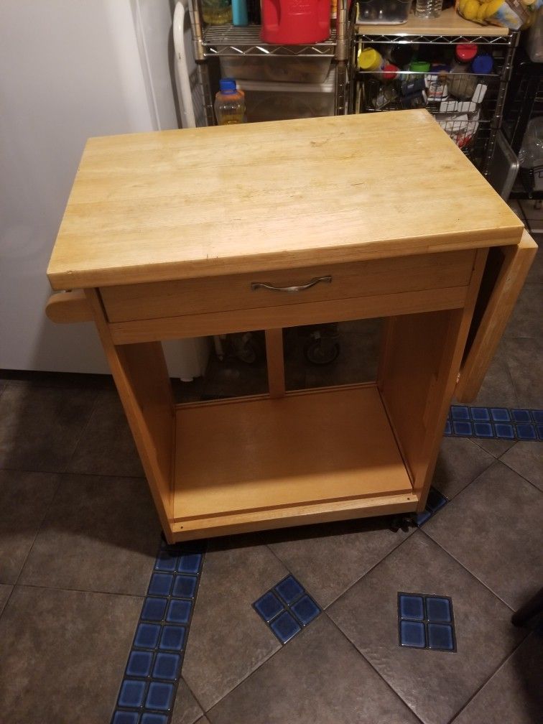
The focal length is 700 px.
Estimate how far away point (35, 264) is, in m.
1.56
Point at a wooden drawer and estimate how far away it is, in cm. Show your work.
Position in the image: (302, 276)
Edge pixels: (105, 304), (470, 267)
Size in pixels = √((470 - 105)² + (304 - 267)²) = 367 px
Actual size ≈ 55.8 cm
Distance = focal length × actual size / size in pixels = 700 × 55.8 / 367 = 106.4 cm
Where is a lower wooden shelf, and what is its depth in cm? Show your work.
Position in the image: (286, 462)
Edge pixels: (175, 472), (398, 451)
Size in pixels = √((398 - 175)² + (472 - 451)²) = 224 px
Actual size ≈ 47.8 cm
Distance = focal length × actual size / size in pixels = 700 × 47.8 / 224 = 149.4 cm
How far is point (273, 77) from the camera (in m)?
1.53
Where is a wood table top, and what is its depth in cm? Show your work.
Position in the image: (271, 200)
Edge pixels: (65, 215), (485, 182)
Size in pixels = √((485 - 65)² + (215 - 182)²) = 421 px
Actual size ≈ 65.0 cm
Distance = focal length × actual size / size in pixels = 700 × 65.0 / 421 = 108.1 cm
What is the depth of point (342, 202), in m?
1.06
